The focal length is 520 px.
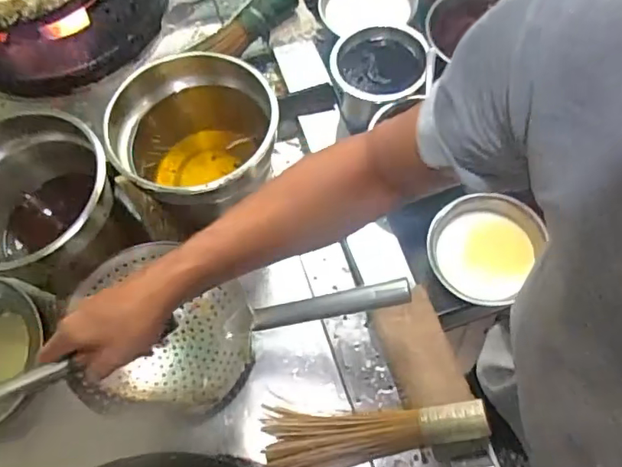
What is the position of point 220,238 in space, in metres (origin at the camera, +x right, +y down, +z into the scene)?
(-0.079, 0.005, 0.465)

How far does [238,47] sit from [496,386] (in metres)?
0.762

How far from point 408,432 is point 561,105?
1.715ft

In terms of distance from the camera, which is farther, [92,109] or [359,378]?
[92,109]

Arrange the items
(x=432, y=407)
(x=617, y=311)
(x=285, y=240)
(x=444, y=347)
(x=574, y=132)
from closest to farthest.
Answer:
(x=574, y=132)
(x=617, y=311)
(x=285, y=240)
(x=432, y=407)
(x=444, y=347)

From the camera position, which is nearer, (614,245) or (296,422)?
(614,245)

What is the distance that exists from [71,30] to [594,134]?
97.0cm

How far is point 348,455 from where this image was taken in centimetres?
66.3

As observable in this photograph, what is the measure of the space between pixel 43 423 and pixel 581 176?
0.828 metres

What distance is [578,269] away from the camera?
28.7 cm

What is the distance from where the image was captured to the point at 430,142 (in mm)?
369

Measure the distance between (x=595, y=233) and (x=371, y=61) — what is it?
659 mm

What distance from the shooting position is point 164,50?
3.520 ft

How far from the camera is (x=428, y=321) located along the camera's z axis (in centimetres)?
73.9

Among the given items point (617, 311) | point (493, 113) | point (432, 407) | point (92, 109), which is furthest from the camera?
point (92, 109)

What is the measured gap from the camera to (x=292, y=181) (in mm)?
472

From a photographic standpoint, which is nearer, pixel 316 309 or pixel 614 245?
pixel 614 245

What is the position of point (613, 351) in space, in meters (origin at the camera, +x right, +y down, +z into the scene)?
(0.172, 0.067, 0.283)

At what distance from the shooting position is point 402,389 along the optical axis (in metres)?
0.710

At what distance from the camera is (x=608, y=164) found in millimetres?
236

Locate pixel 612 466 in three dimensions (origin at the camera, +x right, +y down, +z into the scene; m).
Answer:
(0.202, 0.156, 0.329)

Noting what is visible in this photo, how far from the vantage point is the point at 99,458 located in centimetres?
81.5

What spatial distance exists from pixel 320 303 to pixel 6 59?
0.724 metres
